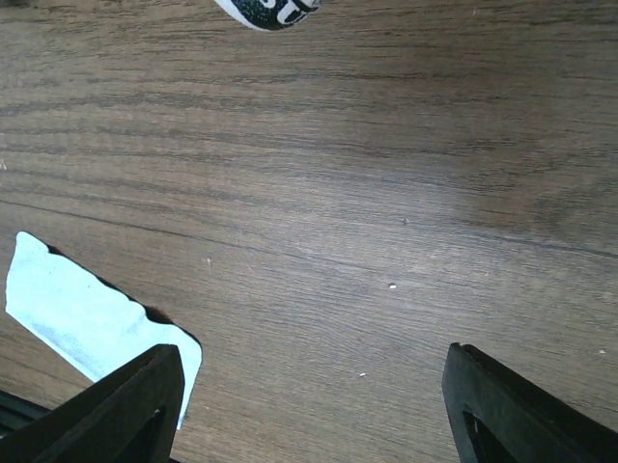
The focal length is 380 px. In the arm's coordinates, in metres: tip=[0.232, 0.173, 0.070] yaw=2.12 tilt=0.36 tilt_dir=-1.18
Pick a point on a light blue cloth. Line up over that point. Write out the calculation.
Light blue cloth: pixel (84, 318)
Where the gripper would land: (367, 265)
Error right in the image ≈ -0.171 m
Error up in the image ≈ -0.067 m
Image right, in the arm's axes = (cos(yaw), sin(yaw)) = (cos(2.12), sin(2.12)) = (-0.522, 0.853)
Image up, in the arm's axes = (-sin(yaw), cos(yaw)) = (-0.853, -0.522)
Move = error right * image right + error up * image up = -0.171 * (-0.522, 0.853) + (-0.067) * (-0.853, -0.522) = (0.146, -0.111) m
Target = tip + move = (0.232, 0.173) + (0.146, -0.111) = (0.378, 0.062) m
Length of the move = sqrt(0.146^2 + (-0.111)^2) = 0.183 m
Lined up already (within 0.02 m)? 0.183 >= 0.02, so no
